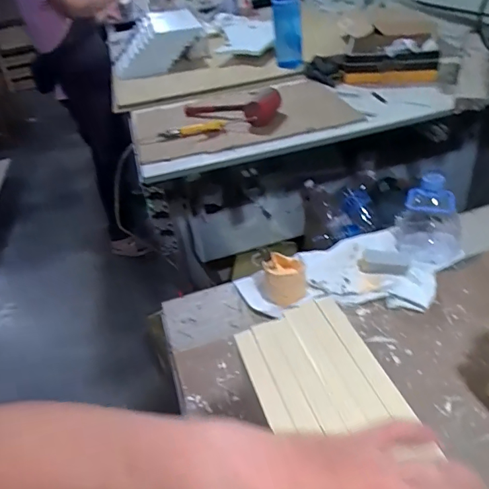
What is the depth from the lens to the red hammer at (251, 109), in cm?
134.0
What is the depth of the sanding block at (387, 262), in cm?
67.4
